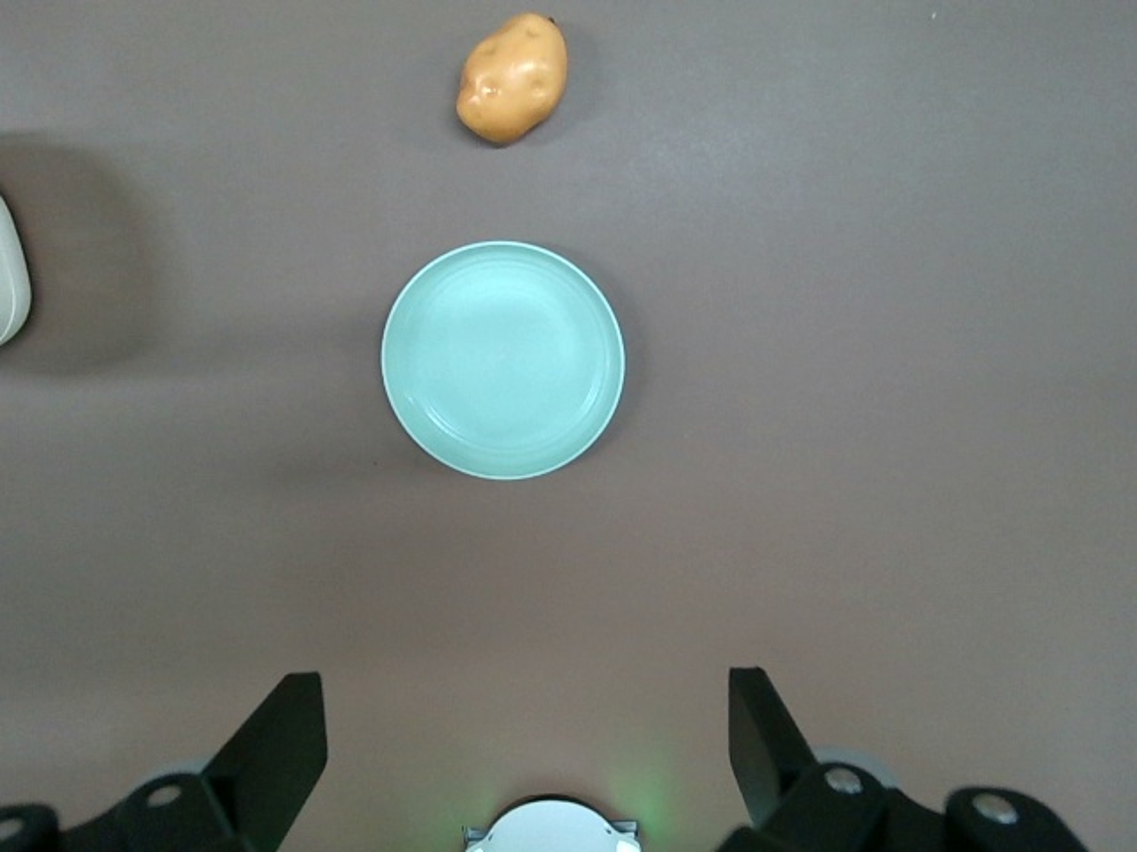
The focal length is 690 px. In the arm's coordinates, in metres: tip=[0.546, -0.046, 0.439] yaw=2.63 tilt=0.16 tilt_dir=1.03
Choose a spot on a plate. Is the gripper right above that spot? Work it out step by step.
Plate: pixel (503, 345)
Spot straight below the gripper: (568, 341)
Error right in the image ≈ -0.054 m
Error up in the image ≈ -0.002 m
Image right, in the arm's axes = (cos(yaw), sin(yaw)) = (cos(2.63), sin(2.63)) = (-0.872, 0.490)
Image up, in the arm's axes = (-sin(yaw), cos(yaw)) = (-0.490, -0.872)
Move = error right × image right + error up × image up = -0.054 × (-0.872, 0.490) + (-0.002) × (-0.490, -0.872) = (0.048, -0.025) m
Target = tip + move = (0.546, -0.046) + (0.048, -0.025) = (0.594, -0.071) m
Length of the move = √(0.048² + (-0.025)²) = 0.054 m
Lined up (within 0.02 m)? 0.054 ≥ 0.02, so no
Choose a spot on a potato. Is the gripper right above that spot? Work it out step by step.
Potato: pixel (516, 75)
Spot straight below the gripper: (568, 341)
Error right in the image ≈ -0.031 m
Error up in the image ≈ 0.195 m
Image right, in the arm's axes = (cos(yaw), sin(yaw)) = (cos(2.63), sin(2.63)) = (-0.872, 0.490)
Image up, in the arm's axes = (-sin(yaw), cos(yaw)) = (-0.490, -0.872)
Move = error right × image right + error up × image up = -0.031 × (-0.872, 0.490) + 0.195 × (-0.490, -0.872) = (-0.069, -0.185) m
Target = tip + move = (0.546, -0.046) + (-0.069, -0.185) = (0.477, -0.231) m
Length of the move = √((-0.069)² + (-0.185)²) = 0.197 m
Lined up (within 0.02 m)? 0.197 ≥ 0.02, so no
